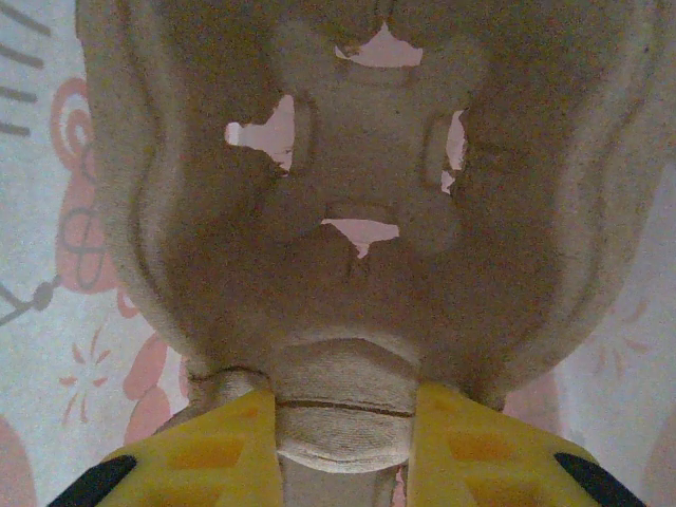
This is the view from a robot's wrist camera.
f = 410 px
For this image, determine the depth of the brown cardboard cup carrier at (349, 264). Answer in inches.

4.0 inches

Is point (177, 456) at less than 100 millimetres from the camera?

Yes

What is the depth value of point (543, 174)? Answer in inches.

3.2 inches

